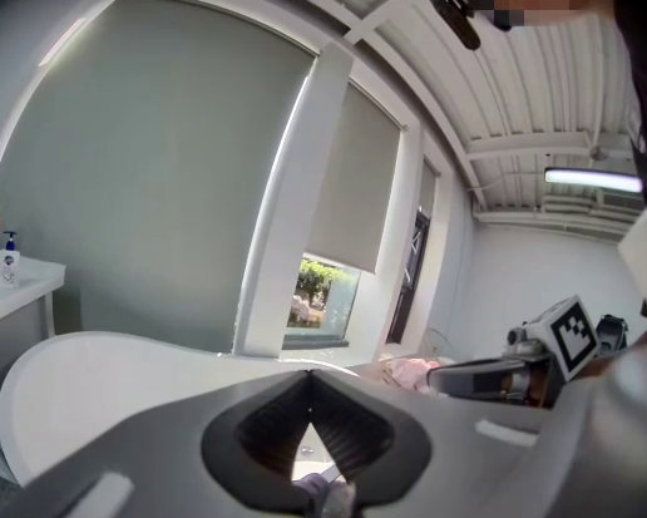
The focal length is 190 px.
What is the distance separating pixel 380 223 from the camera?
1.502 m

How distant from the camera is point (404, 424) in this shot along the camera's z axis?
4.8 cm

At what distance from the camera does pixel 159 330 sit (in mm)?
654

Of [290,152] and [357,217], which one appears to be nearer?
[290,152]

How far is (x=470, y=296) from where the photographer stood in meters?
2.588

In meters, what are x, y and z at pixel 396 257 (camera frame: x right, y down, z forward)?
(0.563, -0.016, 1.416)

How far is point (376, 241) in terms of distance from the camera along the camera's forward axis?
149.2 cm

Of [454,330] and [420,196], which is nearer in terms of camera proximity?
[420,196]

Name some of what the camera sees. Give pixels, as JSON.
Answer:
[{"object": "tub", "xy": [89, 376]}]

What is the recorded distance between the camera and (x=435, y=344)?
2145 millimetres

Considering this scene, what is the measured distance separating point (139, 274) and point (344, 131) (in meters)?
1.469

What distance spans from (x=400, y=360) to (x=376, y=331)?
36.3 centimetres

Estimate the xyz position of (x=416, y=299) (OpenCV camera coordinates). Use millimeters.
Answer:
(1061, 435, 2003)

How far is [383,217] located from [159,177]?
58.58 inches

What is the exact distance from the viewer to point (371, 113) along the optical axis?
1.370 m

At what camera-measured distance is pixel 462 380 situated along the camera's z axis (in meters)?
0.147

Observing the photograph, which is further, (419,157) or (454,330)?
(454,330)

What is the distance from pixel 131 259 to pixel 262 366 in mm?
777
